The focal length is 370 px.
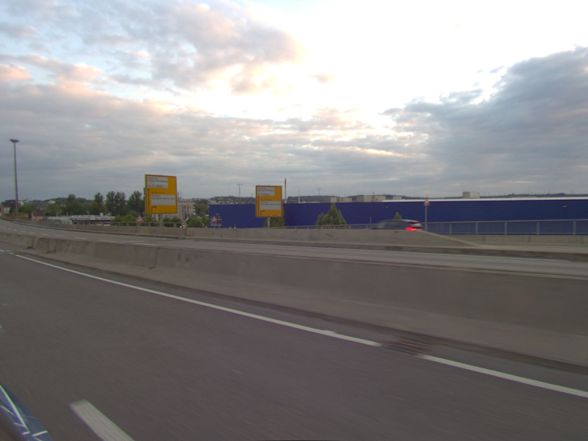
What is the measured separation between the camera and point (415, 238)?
49.6ft

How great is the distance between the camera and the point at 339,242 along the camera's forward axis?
17689mm

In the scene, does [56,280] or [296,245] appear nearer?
[56,280]

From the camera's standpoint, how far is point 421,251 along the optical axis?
14.3 m

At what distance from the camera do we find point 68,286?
9166 mm

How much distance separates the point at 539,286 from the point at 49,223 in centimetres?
6830

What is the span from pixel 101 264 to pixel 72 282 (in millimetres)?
3028

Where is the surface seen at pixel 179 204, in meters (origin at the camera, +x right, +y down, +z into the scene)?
(-10.84, -1.53, 35.14)

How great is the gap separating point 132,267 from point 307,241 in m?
9.66

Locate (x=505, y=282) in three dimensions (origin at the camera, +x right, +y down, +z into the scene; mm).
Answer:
(2649, 760, 4547)

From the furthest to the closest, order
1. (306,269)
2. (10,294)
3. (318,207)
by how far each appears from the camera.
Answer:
(318,207)
(10,294)
(306,269)

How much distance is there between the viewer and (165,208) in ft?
113

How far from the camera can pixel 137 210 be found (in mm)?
41511

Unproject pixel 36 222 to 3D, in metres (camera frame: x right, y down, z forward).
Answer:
(-46.40, 0.28, 67.08)

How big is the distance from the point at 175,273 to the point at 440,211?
171 feet

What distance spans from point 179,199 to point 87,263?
2302 cm

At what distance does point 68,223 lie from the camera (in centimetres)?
5032

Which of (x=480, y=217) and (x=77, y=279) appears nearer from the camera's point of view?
(x=77, y=279)

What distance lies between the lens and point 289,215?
74543 millimetres

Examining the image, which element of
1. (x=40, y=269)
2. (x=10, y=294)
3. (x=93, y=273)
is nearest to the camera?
(x=10, y=294)

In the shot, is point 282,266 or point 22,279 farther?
point 22,279

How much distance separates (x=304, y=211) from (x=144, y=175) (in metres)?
41.8

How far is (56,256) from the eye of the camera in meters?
16.0
